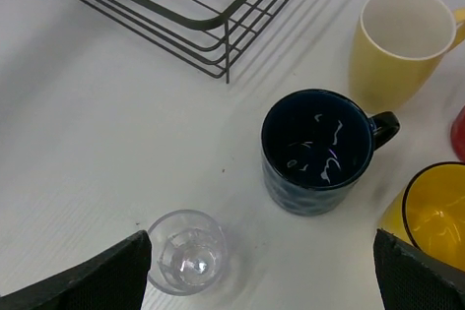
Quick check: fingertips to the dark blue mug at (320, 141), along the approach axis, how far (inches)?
Looks like 7.2 inches.
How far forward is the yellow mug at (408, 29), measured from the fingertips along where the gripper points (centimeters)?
25.7 centimeters from the fingertips.
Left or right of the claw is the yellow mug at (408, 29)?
I'd say right.
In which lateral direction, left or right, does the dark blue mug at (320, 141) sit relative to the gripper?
right
